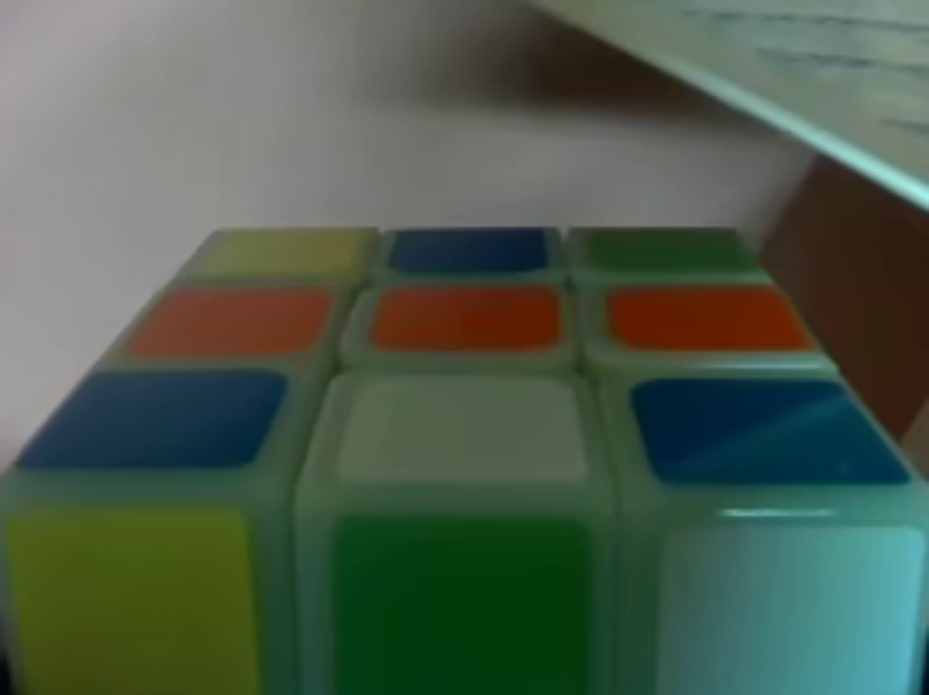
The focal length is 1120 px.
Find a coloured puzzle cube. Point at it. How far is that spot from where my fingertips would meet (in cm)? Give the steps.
Where the fingertips would meet: at (449, 605), depth ≈ 9.5 cm
Coloured puzzle cube: at (455, 479), depth ≈ 6.2 cm
Ahead = object depth − fingertip depth = 6.2 − 9.5 = -3.3 cm
Right of the fingertips ≈ 0.0 cm
Down from the fingertips ≈ -1.9 cm
Total distance = √(ahead² + right² + down²) = √((-3.3)² + 0.0² + (-1.9)²) = 3.8 cm
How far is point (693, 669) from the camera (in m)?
0.063
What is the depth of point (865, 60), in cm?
18.4
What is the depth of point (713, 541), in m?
0.061
